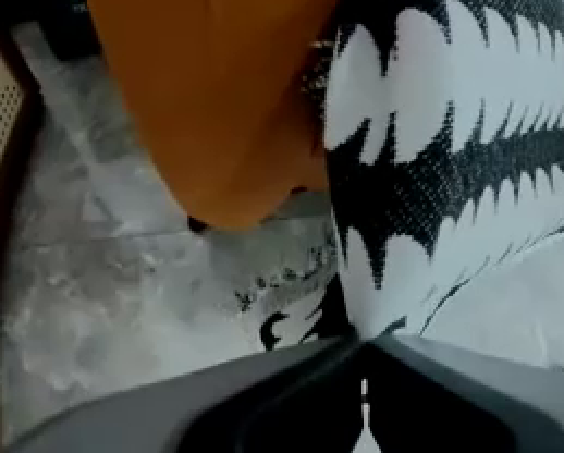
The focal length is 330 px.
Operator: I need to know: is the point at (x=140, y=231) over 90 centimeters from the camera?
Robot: No
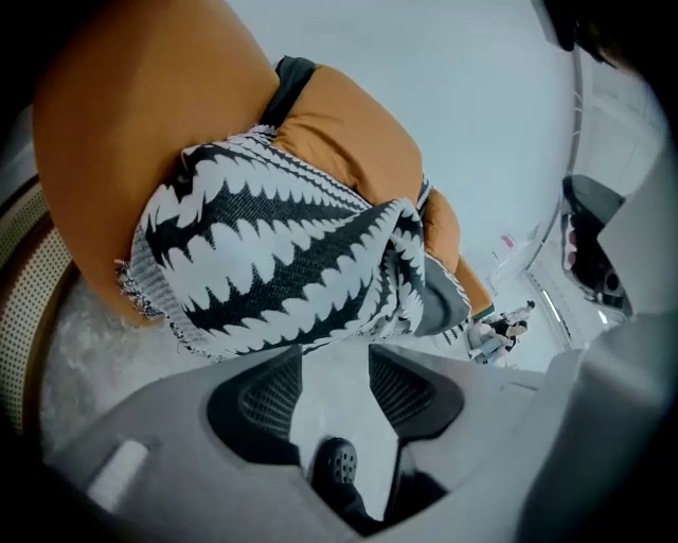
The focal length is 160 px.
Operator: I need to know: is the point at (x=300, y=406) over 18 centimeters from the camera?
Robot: Yes
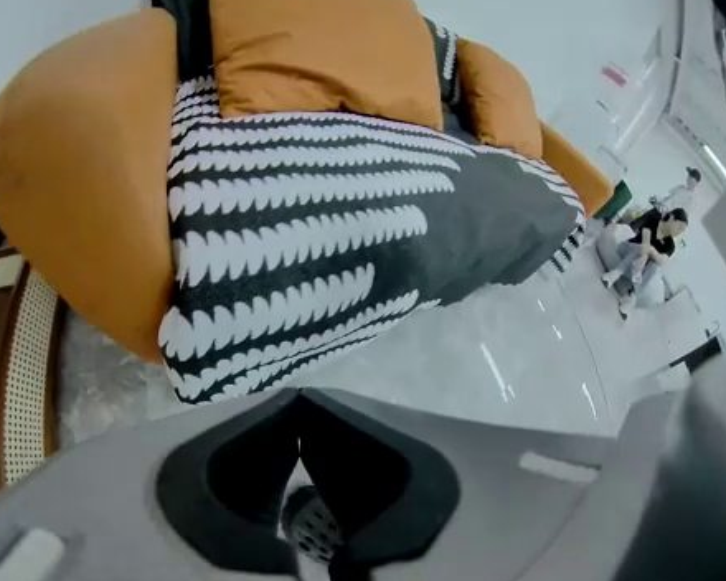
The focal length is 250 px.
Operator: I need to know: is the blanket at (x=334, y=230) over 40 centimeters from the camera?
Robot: No
